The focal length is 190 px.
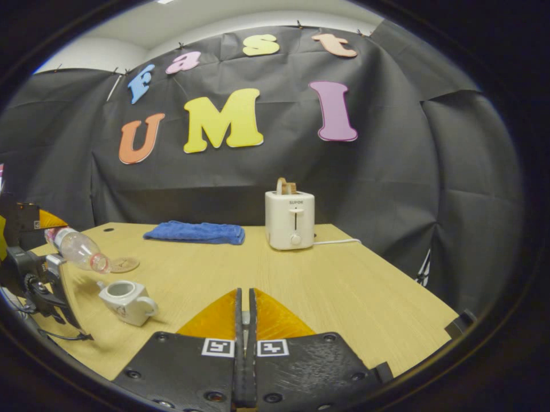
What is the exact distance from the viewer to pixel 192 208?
71.9 cm

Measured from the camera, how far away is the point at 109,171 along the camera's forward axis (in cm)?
69.0

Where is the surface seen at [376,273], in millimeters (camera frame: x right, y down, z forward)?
(225, 161, 326)

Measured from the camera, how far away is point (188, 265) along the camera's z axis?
372 mm

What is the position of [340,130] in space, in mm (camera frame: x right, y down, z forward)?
(255, -318, 602)

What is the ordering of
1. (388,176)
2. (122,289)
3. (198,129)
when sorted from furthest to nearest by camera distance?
(198,129) → (388,176) → (122,289)

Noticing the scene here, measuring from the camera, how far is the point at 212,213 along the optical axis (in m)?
0.727

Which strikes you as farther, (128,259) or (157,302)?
(128,259)

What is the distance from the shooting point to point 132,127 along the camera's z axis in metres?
0.691

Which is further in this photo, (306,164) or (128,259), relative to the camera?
(306,164)

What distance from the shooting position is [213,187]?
0.699 metres

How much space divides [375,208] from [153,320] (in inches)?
30.26

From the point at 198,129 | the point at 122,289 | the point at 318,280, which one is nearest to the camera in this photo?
the point at 122,289

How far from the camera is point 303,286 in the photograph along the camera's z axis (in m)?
0.302

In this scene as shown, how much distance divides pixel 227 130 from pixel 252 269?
2.016 feet

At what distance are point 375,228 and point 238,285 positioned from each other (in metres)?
0.598

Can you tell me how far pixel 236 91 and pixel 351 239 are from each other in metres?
0.805

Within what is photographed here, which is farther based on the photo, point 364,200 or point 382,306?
point 364,200

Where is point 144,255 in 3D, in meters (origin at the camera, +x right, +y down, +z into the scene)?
(-0.355, 0.156, 0.391)

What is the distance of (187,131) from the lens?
687 mm

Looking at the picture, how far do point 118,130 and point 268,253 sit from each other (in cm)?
114.4

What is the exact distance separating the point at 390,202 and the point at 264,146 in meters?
0.553

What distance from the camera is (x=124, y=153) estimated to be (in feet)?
2.295
